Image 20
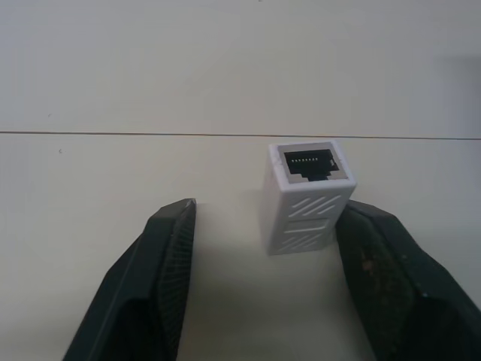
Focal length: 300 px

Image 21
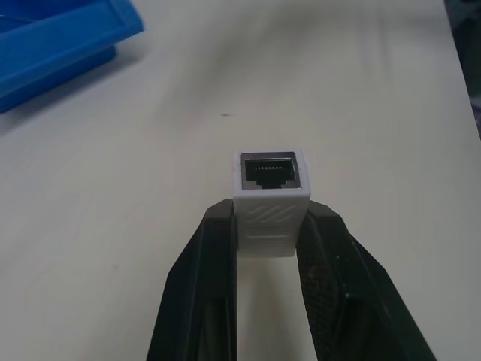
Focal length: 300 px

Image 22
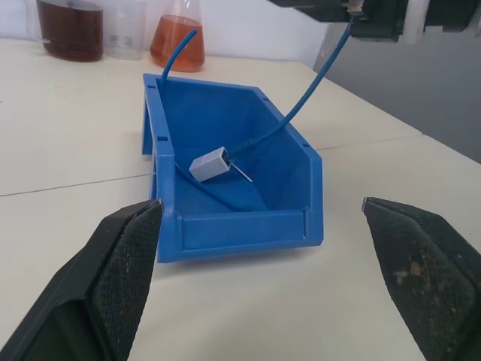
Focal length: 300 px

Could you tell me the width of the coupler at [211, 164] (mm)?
23 millimetres

